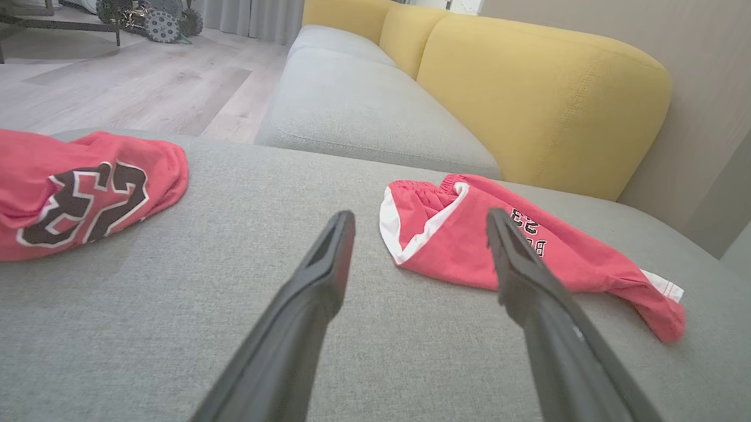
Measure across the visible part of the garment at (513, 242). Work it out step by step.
Physical size ≈ 36.4 cm
Endpoints: (381, 206), (682, 289)
Size in the image = √((682 − 381)² + (289 − 206)²) = 312 px
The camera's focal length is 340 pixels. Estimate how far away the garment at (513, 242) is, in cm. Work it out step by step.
Depth = focal length × physical size / size in the image = 340 × 36.4 / 312 = 39.7 cm
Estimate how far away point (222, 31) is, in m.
3.144
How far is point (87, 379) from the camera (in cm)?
17.4
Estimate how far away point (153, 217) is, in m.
0.285
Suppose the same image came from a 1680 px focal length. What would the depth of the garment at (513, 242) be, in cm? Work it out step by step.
Depth = focal length × physical size / size in the image = 1680 × 36.4 / 312 = 196.0 cm
